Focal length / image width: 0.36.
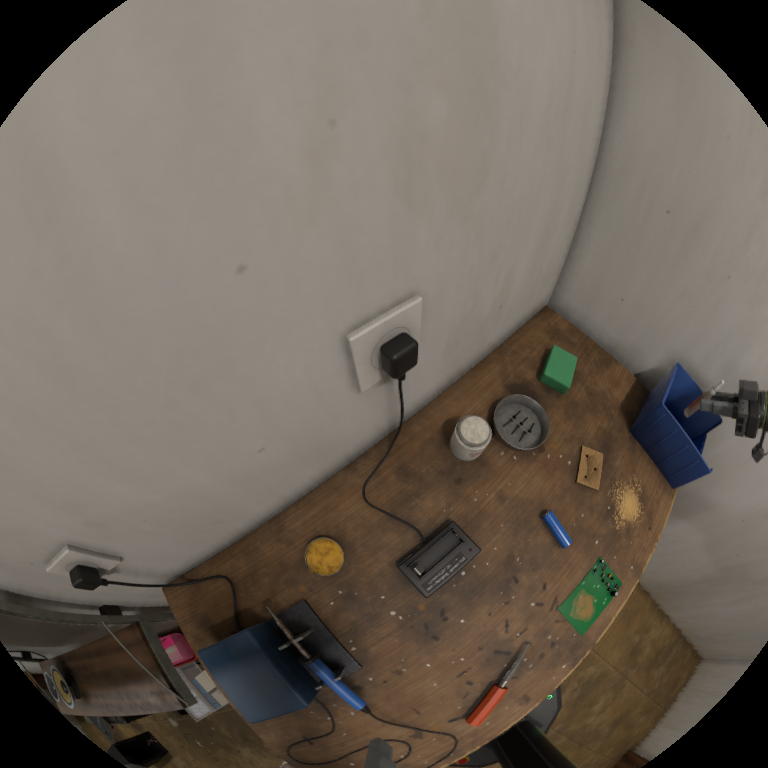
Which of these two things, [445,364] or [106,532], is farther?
[445,364]

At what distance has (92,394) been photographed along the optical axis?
0.333ft

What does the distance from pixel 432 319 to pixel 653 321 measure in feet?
1.736

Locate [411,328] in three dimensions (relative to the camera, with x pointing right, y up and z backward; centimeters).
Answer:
(2.7, 5.5, -27.2)

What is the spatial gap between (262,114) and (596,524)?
0.584 m

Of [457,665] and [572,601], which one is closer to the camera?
[457,665]

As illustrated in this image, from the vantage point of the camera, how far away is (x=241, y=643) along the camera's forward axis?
0.203 metres

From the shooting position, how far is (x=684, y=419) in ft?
1.176

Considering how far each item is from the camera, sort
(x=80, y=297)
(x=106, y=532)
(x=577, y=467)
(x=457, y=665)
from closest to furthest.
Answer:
(x=80, y=297) < (x=106, y=532) < (x=457, y=665) < (x=577, y=467)

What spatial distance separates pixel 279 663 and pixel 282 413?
1.060 feet

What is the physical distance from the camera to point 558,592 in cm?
26.8

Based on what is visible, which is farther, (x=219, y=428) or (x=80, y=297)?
(x=219, y=428)

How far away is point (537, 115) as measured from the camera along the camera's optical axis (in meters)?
0.163

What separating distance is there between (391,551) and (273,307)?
0.337m

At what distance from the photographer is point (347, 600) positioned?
29.6 cm

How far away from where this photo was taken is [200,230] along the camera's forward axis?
103mm

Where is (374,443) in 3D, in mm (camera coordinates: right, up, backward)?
(-15, -95, -437)

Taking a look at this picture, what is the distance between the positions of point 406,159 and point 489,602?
0.488m

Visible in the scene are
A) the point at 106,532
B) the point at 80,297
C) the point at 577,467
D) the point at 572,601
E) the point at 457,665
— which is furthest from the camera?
the point at 577,467

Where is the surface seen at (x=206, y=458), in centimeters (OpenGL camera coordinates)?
(-15.8, -6.6, -20.7)

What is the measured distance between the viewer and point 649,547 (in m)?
0.265

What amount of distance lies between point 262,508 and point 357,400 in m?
0.209

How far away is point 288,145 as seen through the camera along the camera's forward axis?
3.90 inches
